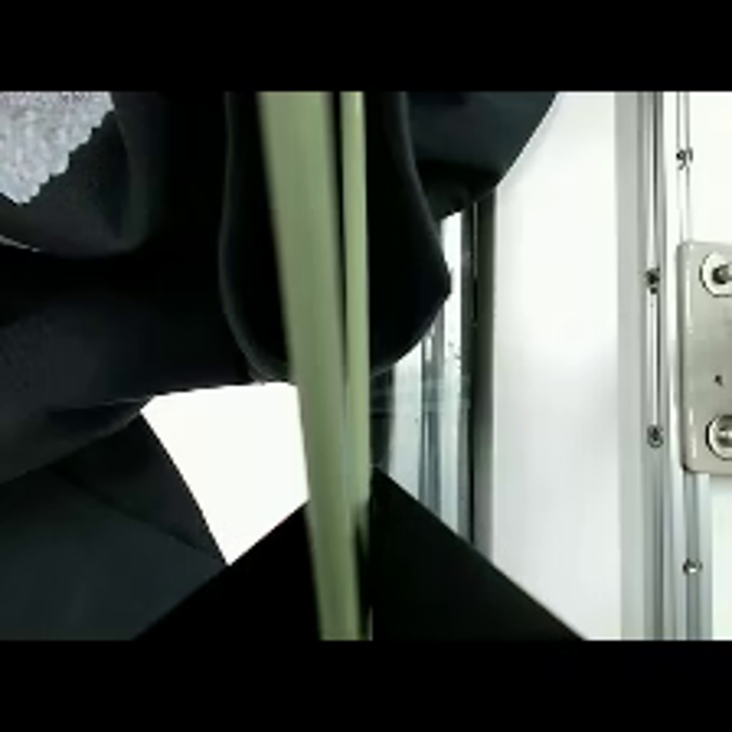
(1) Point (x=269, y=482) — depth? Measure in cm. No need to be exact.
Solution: I'd estimate 30 cm.
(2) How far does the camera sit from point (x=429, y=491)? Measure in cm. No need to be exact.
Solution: Point (x=429, y=491) sits about 32 cm away.
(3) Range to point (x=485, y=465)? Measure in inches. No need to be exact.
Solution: The camera is 13 in from point (x=485, y=465).
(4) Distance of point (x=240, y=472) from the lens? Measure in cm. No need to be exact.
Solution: It's 29 cm away.
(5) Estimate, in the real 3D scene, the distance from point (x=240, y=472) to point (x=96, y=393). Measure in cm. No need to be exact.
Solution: Best guess: 6 cm.
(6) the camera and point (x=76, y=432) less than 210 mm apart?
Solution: No.
